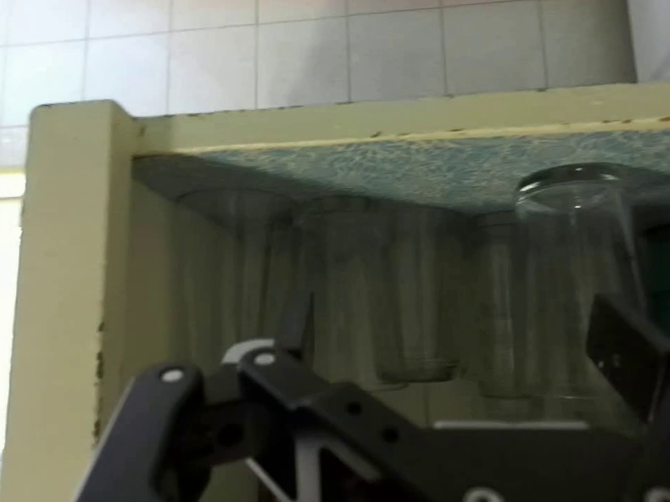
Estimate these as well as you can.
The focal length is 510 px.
pixel (x=114, y=344) distance to camera - 26 centimetres
the side post located at (x=65, y=278) distance to camera - 25 centimetres
pixel (x=347, y=441) distance to camera - 8 centimetres
pixel (x=564, y=395) distance to camera - 33 centimetres
pixel (x=251, y=295) distance to camera - 37 centimetres
pixel (x=666, y=367) distance to camera - 12 centimetres
